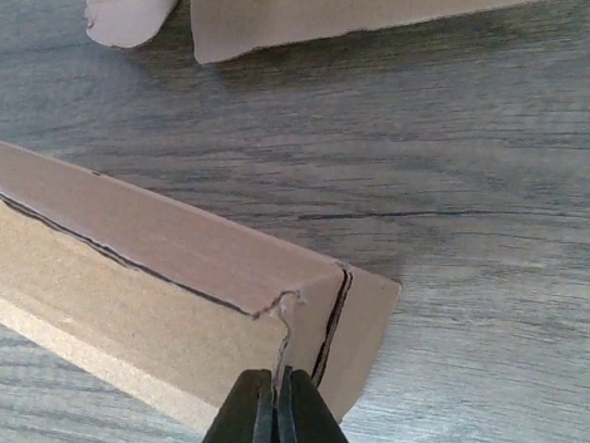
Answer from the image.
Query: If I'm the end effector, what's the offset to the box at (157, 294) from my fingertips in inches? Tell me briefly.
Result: Move the gripper 1.2 inches left, 0.1 inches up and 1.3 inches forward.
